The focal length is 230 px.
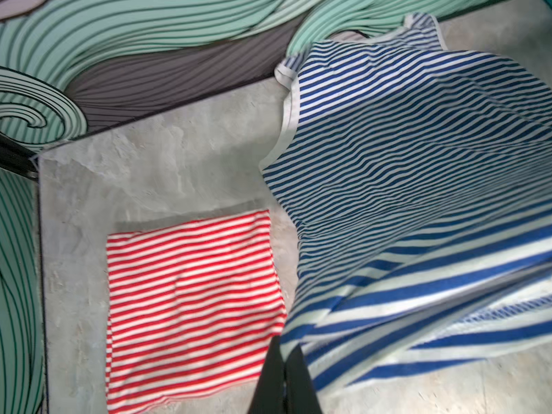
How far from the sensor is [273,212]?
0.319 m

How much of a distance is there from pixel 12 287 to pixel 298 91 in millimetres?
466

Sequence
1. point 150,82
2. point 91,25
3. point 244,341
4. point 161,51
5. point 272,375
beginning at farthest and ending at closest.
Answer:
point 150,82 → point 161,51 → point 91,25 → point 244,341 → point 272,375

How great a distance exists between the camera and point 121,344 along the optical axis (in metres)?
0.272

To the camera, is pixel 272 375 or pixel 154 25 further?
pixel 154 25

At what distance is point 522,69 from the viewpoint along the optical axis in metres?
0.341

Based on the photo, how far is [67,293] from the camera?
312 mm

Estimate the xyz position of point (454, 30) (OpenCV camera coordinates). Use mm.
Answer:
(300, -276, 386)

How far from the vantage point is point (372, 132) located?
1.089 feet

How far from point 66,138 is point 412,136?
1.760 feet

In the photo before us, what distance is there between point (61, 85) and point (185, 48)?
173 mm

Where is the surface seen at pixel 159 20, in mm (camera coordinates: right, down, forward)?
(-145, -219, 300)

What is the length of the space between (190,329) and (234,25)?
1.236 feet

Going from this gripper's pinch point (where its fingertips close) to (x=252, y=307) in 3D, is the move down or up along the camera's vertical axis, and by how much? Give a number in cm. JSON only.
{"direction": "down", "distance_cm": 5.7}

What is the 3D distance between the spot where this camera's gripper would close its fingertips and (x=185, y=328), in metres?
0.217

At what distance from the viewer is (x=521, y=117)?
31.2 cm

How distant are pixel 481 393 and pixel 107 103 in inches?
24.08

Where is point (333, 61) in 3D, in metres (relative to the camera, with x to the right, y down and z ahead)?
(0.091, -0.213, 0.364)

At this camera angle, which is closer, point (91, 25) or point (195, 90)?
point (91, 25)

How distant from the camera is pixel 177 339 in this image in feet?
0.868

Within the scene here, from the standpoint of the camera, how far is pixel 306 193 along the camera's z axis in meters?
0.316

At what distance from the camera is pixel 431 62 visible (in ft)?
1.166

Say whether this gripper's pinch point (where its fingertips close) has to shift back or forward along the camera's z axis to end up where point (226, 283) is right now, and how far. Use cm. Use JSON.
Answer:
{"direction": "forward", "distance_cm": 18.4}

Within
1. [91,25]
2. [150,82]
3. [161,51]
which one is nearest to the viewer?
[91,25]

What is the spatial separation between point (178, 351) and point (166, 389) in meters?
0.035

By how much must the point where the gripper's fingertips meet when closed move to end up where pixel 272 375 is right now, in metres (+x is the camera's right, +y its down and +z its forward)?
(-0.003, -0.005, -0.024)
